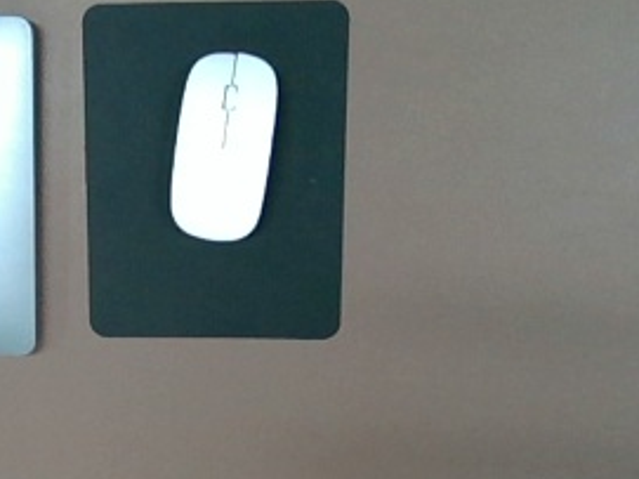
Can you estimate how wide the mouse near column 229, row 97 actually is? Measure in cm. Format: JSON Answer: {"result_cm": 5.7}
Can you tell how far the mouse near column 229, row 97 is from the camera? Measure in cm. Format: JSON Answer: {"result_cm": 55.7}
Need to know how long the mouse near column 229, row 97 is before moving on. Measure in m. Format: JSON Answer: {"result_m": 0.114}
